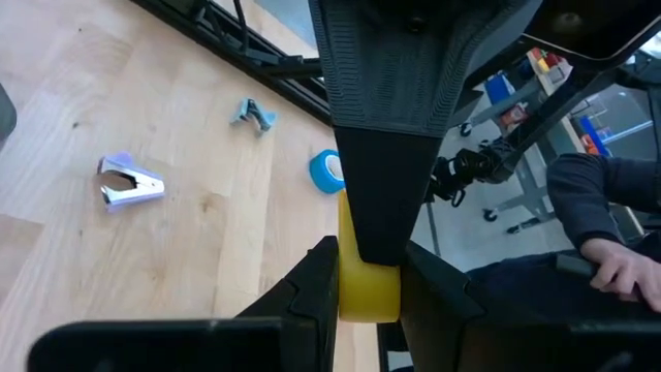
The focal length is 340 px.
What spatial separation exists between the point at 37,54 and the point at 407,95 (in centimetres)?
36.3

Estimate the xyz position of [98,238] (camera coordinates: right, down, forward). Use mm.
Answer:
(-188, 39, 266)

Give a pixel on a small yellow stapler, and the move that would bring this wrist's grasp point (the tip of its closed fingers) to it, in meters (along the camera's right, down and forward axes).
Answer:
(368, 281), offset (0.000, 0.006, -0.017)

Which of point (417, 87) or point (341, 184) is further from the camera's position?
point (341, 184)

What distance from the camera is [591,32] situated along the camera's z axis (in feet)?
0.404

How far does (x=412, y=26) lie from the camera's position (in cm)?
7.6

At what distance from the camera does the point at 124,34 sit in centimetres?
36.3

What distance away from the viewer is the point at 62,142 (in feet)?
0.907

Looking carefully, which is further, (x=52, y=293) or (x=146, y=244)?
(x=146, y=244)

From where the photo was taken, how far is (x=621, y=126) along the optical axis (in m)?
3.385

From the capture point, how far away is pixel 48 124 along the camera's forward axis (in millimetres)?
275

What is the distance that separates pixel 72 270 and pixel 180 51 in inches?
11.09

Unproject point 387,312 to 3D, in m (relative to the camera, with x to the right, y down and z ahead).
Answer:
(0.015, 0.035, 0.094)

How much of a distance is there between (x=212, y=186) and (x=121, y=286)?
13.2cm

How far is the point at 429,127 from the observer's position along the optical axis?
82 mm

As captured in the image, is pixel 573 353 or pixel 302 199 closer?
pixel 573 353

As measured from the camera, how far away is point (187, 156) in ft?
1.163

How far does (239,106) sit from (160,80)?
0.098 m
